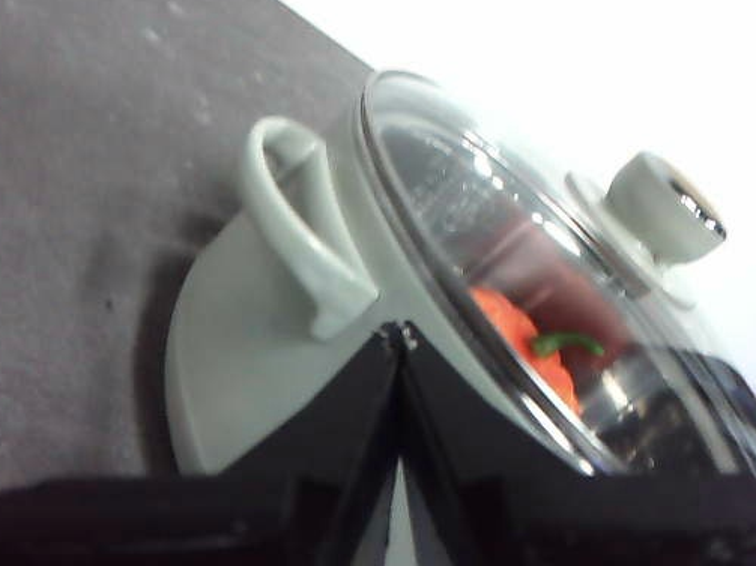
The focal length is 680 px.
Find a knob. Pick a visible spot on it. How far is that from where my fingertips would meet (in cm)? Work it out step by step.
Where the fingertips would meet: pixel (397, 344), depth ≈ 13.3 cm
Knob: pixel (662, 206), depth ≈ 25.8 cm
Ahead = object depth - fingertip depth = 25.8 - 13.3 = 12.5 cm
Right of the fingertips ≈ 10.0 cm
Down from the fingertips ≈ -2.7 cm
Total distance = √(ahead² + right² + down²) = √(12.5² + 10.0² + (-2.7)²) = 16.2 cm
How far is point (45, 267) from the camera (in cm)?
27.8
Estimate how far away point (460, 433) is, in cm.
8.8
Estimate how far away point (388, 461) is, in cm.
11.2
